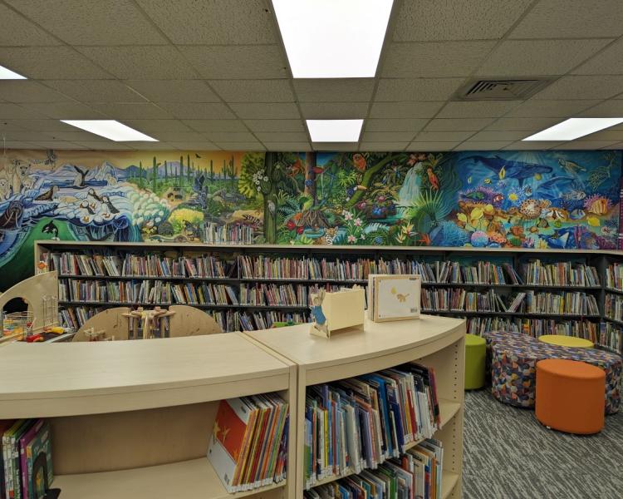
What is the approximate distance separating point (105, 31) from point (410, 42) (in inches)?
66.7

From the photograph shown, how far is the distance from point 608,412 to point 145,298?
531cm

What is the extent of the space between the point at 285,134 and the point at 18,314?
3.11 metres

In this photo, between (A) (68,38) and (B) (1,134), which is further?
(B) (1,134)

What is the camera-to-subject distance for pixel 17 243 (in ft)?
18.7

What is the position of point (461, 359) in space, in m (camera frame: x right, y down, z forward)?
(0.74, 0.54, 1.94)

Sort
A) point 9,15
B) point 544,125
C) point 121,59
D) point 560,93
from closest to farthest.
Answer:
point 9,15, point 121,59, point 560,93, point 544,125

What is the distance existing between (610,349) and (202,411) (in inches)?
210

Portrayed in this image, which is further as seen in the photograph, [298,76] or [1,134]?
[1,134]

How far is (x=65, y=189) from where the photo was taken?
18.5 feet

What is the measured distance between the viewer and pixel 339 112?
3.53 m

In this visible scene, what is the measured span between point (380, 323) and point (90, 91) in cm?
286

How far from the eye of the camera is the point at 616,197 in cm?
520

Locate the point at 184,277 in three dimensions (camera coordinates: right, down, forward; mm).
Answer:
(-1716, 377, 5348)

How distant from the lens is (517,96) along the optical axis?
10.2 ft

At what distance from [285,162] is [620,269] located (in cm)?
438

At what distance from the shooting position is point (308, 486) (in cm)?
121

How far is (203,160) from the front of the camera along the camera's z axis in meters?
5.54

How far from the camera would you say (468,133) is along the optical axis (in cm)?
428

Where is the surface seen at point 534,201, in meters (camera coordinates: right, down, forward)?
(3.00, -0.64, 5.30)

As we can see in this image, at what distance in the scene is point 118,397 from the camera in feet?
3.29

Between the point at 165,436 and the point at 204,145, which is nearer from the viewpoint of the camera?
the point at 165,436

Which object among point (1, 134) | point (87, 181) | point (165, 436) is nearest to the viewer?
point (165, 436)
